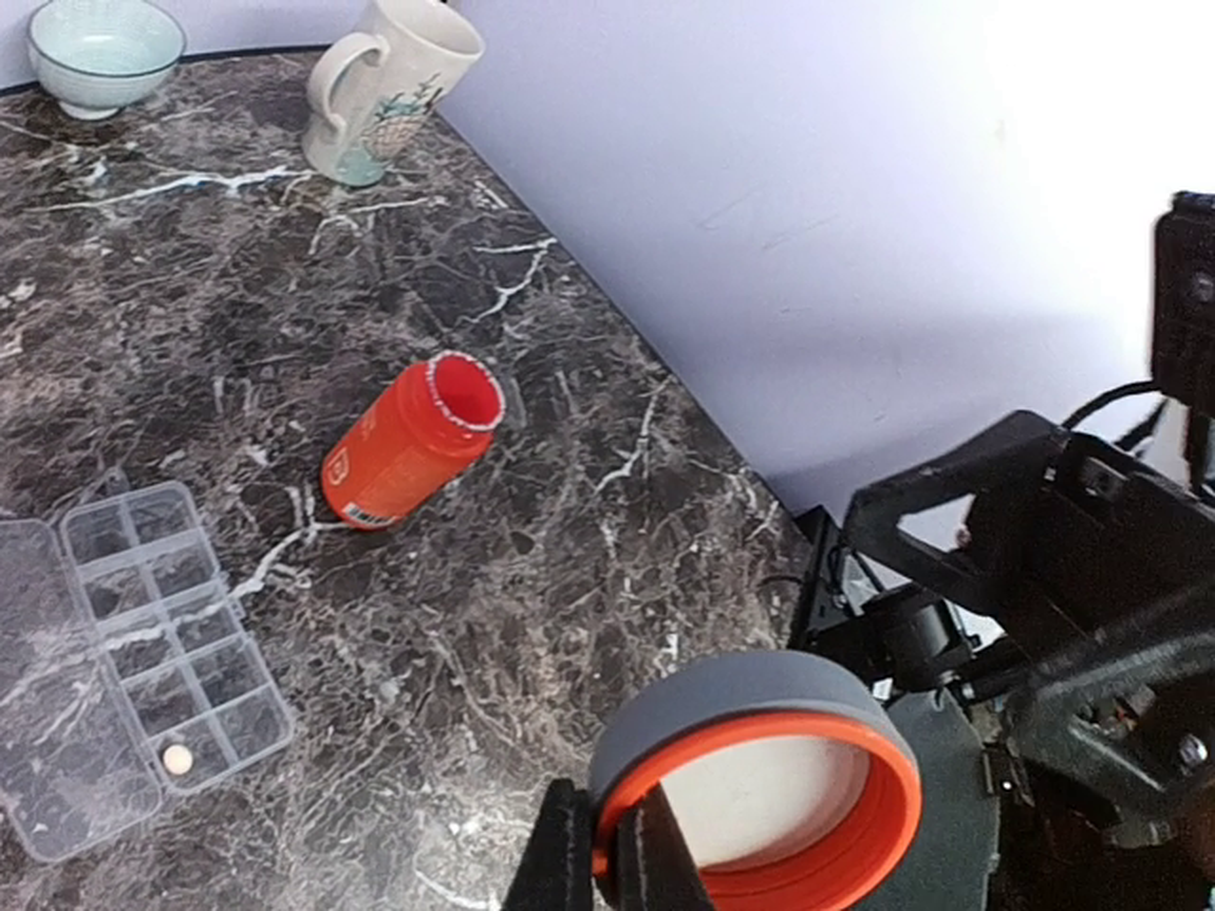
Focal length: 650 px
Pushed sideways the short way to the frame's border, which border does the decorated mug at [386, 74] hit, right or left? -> Left
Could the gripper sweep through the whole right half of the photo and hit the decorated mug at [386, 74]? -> No
